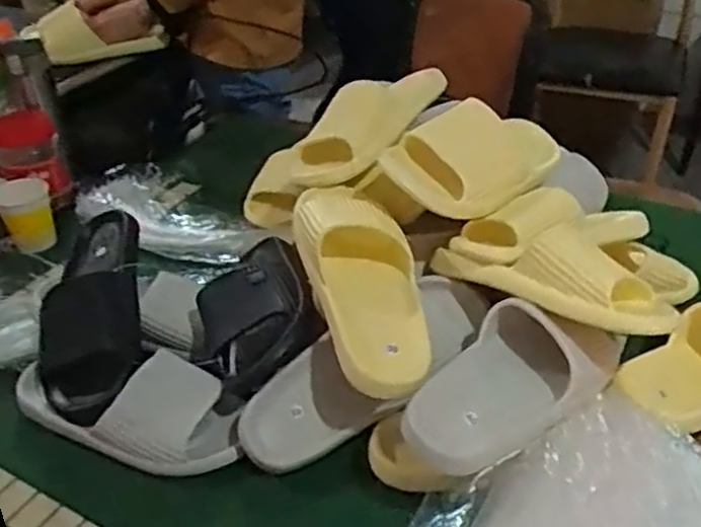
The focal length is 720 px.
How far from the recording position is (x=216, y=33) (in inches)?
47.63

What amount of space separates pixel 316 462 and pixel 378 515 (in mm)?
77

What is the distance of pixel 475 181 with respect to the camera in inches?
28.24

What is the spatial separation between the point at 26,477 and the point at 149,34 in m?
0.817

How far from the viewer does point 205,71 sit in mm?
1235

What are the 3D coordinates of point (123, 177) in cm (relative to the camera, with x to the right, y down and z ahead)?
(-31.6, -11.9, 100.1)

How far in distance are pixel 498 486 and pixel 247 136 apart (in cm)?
91.6

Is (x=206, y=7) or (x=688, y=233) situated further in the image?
(x=206, y=7)

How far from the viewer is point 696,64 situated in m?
2.060

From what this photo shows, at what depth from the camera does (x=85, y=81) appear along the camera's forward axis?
1.210 meters

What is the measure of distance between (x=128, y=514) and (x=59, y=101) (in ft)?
2.307

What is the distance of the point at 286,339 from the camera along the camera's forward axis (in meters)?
0.680

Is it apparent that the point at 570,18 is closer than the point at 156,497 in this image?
No

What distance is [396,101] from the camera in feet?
2.549

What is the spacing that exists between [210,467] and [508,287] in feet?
1.035

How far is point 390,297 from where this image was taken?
64.1 centimetres

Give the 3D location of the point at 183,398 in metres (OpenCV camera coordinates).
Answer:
(-0.156, 0.127, 0.673)

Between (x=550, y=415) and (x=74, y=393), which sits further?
(x=74, y=393)

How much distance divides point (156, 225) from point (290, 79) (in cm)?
43.2

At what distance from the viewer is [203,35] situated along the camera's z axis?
4.017 feet

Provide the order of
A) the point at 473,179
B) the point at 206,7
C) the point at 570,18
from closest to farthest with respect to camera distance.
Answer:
the point at 473,179 → the point at 206,7 → the point at 570,18

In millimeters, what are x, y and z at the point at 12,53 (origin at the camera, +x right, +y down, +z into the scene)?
(-446, -278, 951)

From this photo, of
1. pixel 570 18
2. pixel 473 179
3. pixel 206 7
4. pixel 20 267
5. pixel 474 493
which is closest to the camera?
pixel 474 493
